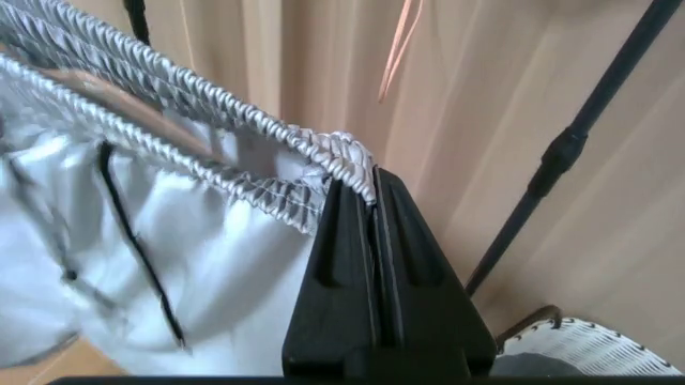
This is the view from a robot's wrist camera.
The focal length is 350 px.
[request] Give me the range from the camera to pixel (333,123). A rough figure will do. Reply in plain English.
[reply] Measured from the camera, pixel (333,123) is 78 centimeters away.
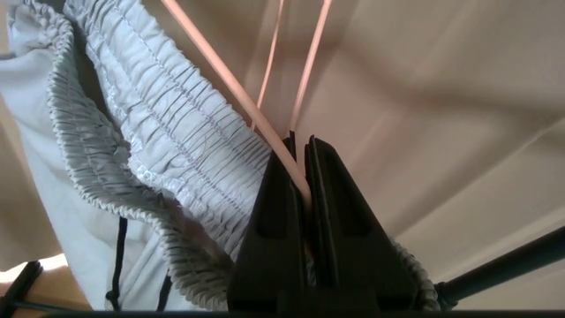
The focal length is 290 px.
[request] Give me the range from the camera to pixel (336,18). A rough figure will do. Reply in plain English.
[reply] Measured from the camera, pixel (336,18) is 33 centimeters away.
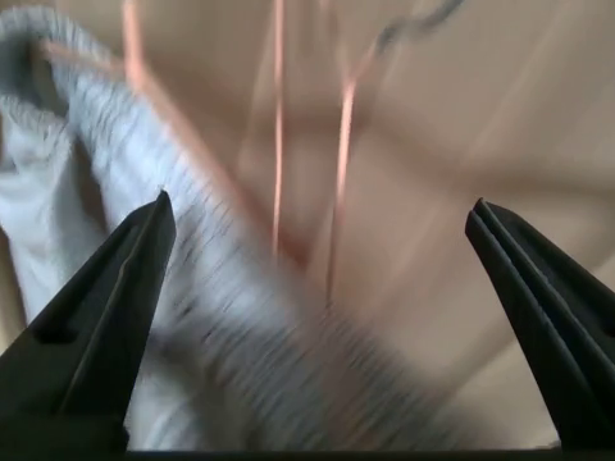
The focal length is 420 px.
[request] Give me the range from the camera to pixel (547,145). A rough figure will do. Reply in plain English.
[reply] Measured from the camera, pixel (547,145) is 37 centimeters away.
